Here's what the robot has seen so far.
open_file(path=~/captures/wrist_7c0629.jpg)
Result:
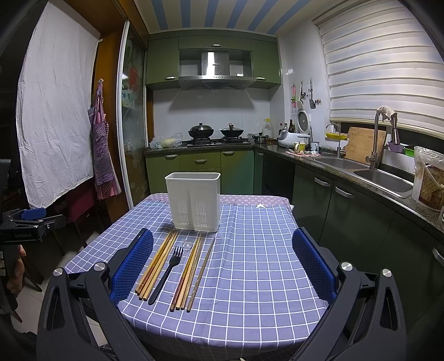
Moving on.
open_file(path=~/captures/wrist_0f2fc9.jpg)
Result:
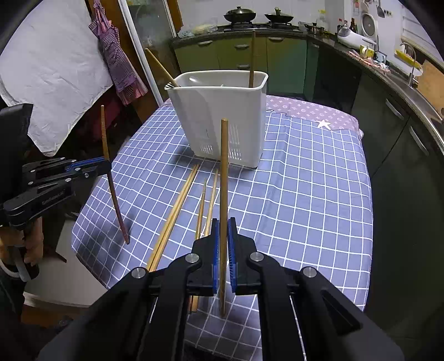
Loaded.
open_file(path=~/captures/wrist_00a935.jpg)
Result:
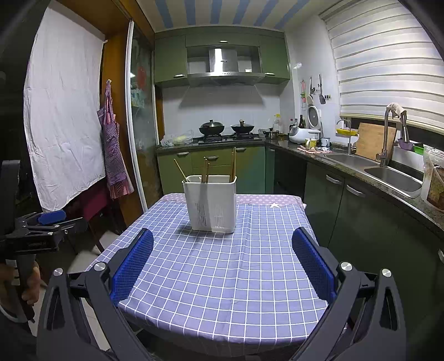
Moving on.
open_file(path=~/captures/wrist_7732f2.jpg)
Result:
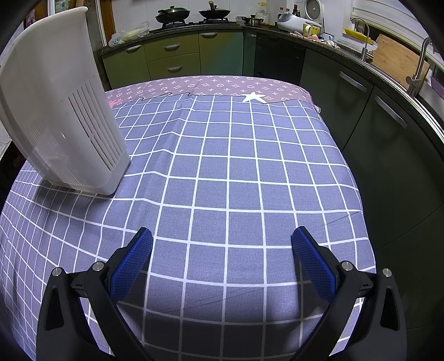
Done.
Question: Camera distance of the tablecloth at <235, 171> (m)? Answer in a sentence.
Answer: The range from the camera to the tablecloth at <235, 171> is 0.15 metres.

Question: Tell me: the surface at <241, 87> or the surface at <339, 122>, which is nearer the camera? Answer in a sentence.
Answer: In this photo, of the surface at <241, 87> and the surface at <339, 122>, the one closer to the camera is the surface at <241, 87>.

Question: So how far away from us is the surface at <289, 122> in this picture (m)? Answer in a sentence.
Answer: The surface at <289, 122> sits 0.19 metres from the camera.

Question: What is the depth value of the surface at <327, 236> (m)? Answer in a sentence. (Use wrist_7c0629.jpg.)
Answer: The z-distance from the camera to the surface at <327, 236> is 0.80 metres.

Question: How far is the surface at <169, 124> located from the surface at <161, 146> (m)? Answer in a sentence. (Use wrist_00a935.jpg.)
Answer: Between the surface at <169, 124> and the surface at <161, 146>, the distance is 0.46 metres.

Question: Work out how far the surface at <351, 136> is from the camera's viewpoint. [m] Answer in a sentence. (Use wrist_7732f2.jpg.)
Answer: The depth at the surface at <351, 136> is 0.48 metres.

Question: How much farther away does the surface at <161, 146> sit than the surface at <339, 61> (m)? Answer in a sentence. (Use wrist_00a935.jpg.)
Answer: The depth of the surface at <161, 146> exceeds that of the surface at <339, 61> by 0.97 metres.

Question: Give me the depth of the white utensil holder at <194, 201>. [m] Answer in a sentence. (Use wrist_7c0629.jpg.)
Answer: The white utensil holder at <194, 201> is at a depth of 0.45 metres.

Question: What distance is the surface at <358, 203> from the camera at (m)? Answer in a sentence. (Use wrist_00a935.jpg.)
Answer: Seen from the camera, the surface at <358, 203> lies at a depth of 0.63 metres.

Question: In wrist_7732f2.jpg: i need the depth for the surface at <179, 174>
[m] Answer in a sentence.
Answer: Relative to the camera, the surface at <179, 174> sits at a depth of 0.15 metres.

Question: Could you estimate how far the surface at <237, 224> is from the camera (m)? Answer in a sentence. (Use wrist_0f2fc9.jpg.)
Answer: Seen from the camera, the surface at <237, 224> lies at a depth of 0.25 metres.

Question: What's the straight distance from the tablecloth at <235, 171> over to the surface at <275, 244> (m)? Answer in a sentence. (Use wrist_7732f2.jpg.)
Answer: The straight-line distance between the tablecloth at <235, 171> and the surface at <275, 244> is 0.07 metres.

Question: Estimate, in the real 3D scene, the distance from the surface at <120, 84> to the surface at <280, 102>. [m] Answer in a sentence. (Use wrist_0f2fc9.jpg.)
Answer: The surface at <120, 84> and the surface at <280, 102> sit about 1.19 metres from each other.

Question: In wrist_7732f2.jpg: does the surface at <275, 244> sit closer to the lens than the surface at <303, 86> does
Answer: Yes.

